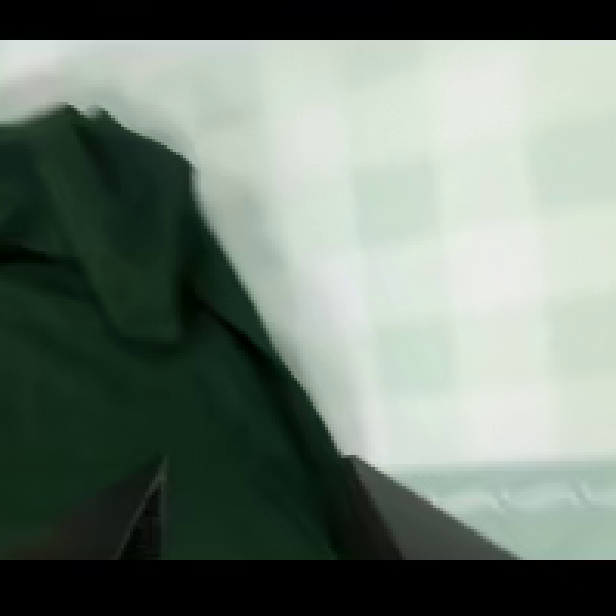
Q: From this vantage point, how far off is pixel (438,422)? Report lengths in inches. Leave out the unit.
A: 14.3
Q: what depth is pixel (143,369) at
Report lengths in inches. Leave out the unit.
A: 14.7
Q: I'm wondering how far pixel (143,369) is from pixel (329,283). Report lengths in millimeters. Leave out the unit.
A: 109
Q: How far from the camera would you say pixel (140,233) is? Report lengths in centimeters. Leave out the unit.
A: 36.0
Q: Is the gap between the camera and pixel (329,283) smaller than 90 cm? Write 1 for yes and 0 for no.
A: 1
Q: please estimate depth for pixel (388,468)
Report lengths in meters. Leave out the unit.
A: 0.376
